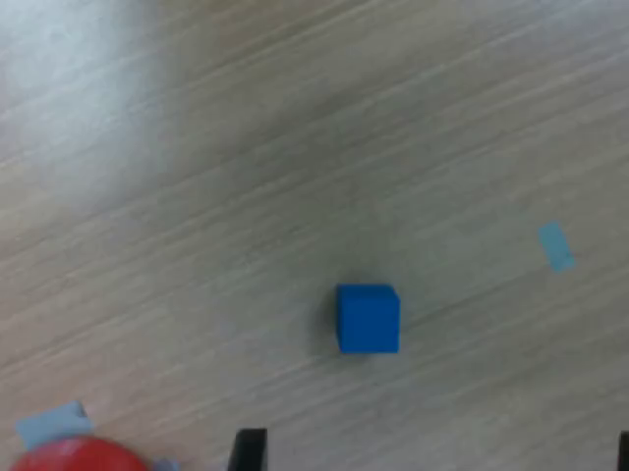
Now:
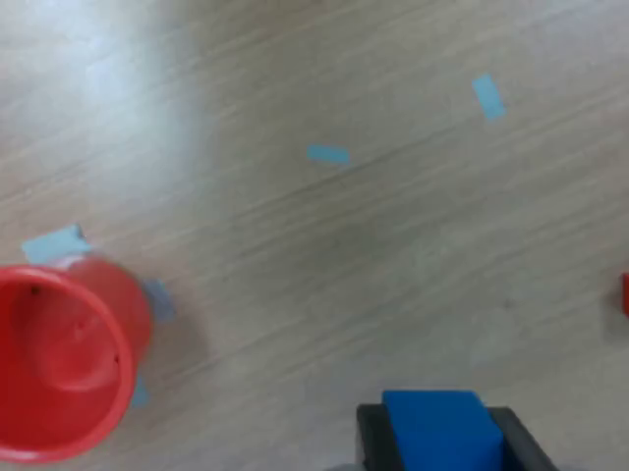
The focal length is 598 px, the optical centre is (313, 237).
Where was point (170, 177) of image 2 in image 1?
[186, 342]
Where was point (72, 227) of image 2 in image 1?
[72, 403]
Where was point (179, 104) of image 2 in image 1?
[196, 261]
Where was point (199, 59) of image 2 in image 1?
[219, 211]
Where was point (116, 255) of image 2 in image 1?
[123, 432]
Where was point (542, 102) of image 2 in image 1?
[618, 251]
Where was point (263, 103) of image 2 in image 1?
[294, 257]
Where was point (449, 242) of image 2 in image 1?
[511, 409]
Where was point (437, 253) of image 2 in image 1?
[498, 421]
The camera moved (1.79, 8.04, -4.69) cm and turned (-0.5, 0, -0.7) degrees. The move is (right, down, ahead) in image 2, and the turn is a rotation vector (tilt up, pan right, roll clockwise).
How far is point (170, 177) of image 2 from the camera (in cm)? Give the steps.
Match in image 1: (186, 342)
Lens distortion: small
With the camera's turn undone = (186, 342) rotated by (0.5, 0, 0.7) degrees = (185, 335)
Disparity in y = 335 - 177 = 158 px
Pixels from centre = 335 - 237 = 98 px
Depth = (focal length × move down - pixels from centre × move ahead) / disparity = (598 × 8.04 - 98 × (-4.69)) / 158 = (4807.92 - (-459.62)) / 158 = 5267.54 / 158 = 33.3 cm
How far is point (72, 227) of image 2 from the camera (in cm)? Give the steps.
Match in image 1: (72, 403)
Lens distortion: small
With the camera's turn undone = (72, 403) rotated by (0.5, 0, 0.7) degrees = (71, 394)
Disparity in y = 394 - 227 = 167 px
Pixels from centre = 394 - 237 = 157 px
Depth = (focal length × move down - pixels from centre × move ahead) / disparity = (598 × 8.04 - 157 × (-4.69)) / 167 = (4807.92 - (-736.33)) / 167 = 5544.25 / 167 = 33.2 cm
